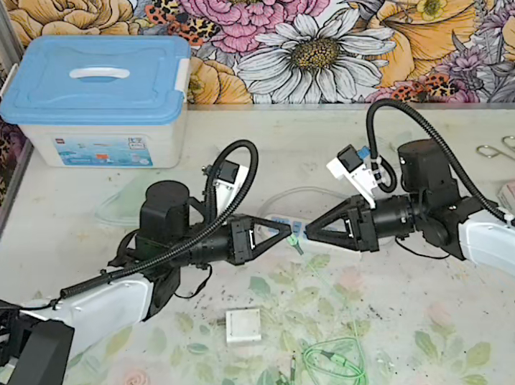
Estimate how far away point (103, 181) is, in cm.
111.1
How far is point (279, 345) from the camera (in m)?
0.90
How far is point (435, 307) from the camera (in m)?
0.94
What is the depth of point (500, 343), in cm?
88.9
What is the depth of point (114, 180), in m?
1.14
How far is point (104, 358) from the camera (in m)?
0.88
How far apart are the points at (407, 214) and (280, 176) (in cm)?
39.8
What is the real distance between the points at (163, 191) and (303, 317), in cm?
36.6
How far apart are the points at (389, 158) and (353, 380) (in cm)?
47.5
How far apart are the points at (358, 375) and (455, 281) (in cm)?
25.4
